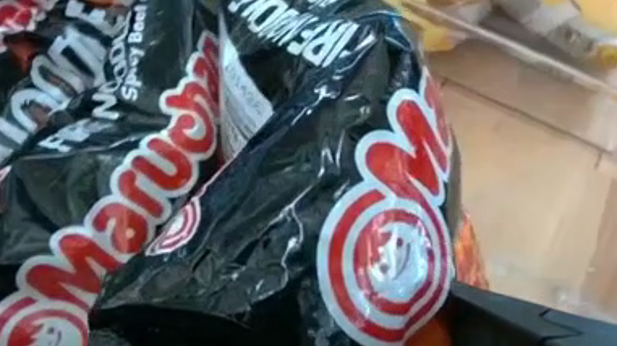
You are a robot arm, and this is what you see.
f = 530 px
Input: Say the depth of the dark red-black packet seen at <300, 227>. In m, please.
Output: roughly 0.076 metres
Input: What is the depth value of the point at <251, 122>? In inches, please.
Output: roughly 4.5 inches
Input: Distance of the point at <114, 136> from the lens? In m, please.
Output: roughly 0.124 metres
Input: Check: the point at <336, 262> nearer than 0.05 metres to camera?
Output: nope
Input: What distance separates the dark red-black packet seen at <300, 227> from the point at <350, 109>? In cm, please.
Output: roughly 2.2 centimetres
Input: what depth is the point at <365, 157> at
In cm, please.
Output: roughly 8.1 centimetres
